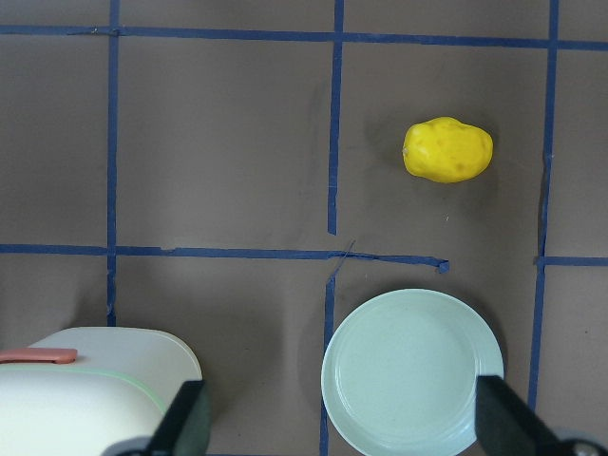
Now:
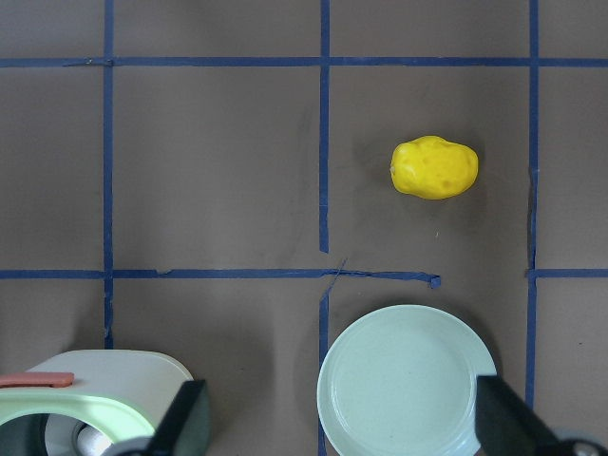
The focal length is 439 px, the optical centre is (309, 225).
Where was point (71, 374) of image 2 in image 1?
[74, 351]
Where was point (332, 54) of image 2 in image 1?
[345, 30]
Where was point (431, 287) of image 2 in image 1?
[439, 272]
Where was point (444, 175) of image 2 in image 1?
[458, 157]
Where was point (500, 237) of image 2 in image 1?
[510, 222]
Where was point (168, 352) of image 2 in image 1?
[171, 331]
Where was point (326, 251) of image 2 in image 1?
[334, 233]
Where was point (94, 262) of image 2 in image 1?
[97, 238]
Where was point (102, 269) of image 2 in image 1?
[105, 245]
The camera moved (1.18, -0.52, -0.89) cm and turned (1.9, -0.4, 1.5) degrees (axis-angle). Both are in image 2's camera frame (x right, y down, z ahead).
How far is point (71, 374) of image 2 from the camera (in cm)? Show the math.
Same point in image 1: (74, 351)
Lens distortion: small
With the camera's turn undone = (74, 351) rotated by (-1.9, 0.4, -1.5) degrees = (79, 373)
Parallax in x = 79 − 71 = 8 px, too small to triangulate
Estimated depth ≈ 36.4 cm
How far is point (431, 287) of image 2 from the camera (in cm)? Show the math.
Same point in image 1: (439, 272)
Lens distortion: small
With the camera's turn undone = (439, 272) rotated by (-1.9, 0.4, -1.5) degrees = (444, 283)
Parallax in x = 444 − 431 = 13 px
Pixels from centre = 444 − 309 = 135 px
Depth = (focal length × move right − pixels from centre × move ahead) ÷ parallax = (439 × 1.18 − 135 × (-0.89)) ÷ 13 = (518.02 − (-120.15)) ÷ 13 = 638.17 ÷ 13 = 49.1 cm
